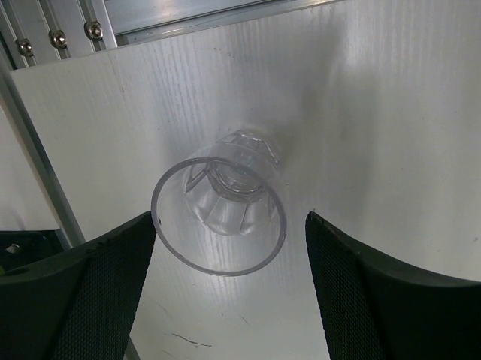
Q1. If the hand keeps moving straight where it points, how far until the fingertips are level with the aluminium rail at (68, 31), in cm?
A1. about 12.0cm

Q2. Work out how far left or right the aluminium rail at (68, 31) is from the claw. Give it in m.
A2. left: 0.110m

